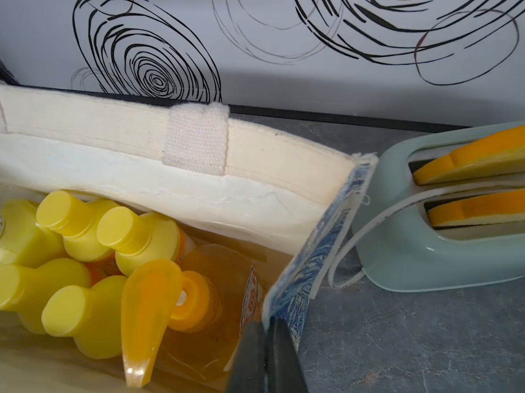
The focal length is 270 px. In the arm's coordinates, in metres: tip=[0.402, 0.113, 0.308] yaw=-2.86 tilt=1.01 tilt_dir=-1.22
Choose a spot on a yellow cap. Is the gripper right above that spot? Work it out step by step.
Yellow cap: at (64, 215)
Spot straight below the gripper: (288, 348)
Offset right in the image ≈ -0.156 m
Offset up in the image ≈ 0.074 m
Image right, in the arm's axes = (cos(yaw), sin(yaw)) = (cos(-2.86), sin(-2.86)) = (-0.961, -0.278)
Image up, in the arm's axes = (-sin(yaw), cos(yaw)) = (0.278, -0.961)
Move = offset right * image right + offset up * image up = -0.156 * (-0.961, -0.278) + 0.074 * (0.278, -0.961) = (0.170, -0.028) m
New position = tip + move = (0.402, 0.113) + (0.170, -0.028) = (0.572, 0.085) m
Distance to move = sqrt(0.170^2 + (-0.028)^2) = 0.172 m
Lined up (within 0.02 m)? 0.172 >= 0.02, so no
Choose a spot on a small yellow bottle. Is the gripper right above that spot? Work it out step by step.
Small yellow bottle: at (146, 238)
Spot straight below the gripper: (288, 348)
Offset right in the image ≈ -0.099 m
Offset up in the image ≈ 0.064 m
Image right, in the arm's axes = (cos(yaw), sin(yaw)) = (cos(-2.86), sin(-2.86)) = (-0.961, -0.278)
Image up, in the arm's axes = (-sin(yaw), cos(yaw)) = (0.278, -0.961)
Move = offset right * image right + offset up * image up = -0.099 * (-0.961, -0.278) + 0.064 * (0.278, -0.961) = (0.113, -0.034) m
New position = tip + move = (0.402, 0.113) + (0.113, -0.034) = (0.515, 0.079) m
Distance to move = sqrt(0.113^2 + (-0.034)^2) = 0.118 m
Lined up (within 0.02 m)? 0.118 >= 0.02, so no
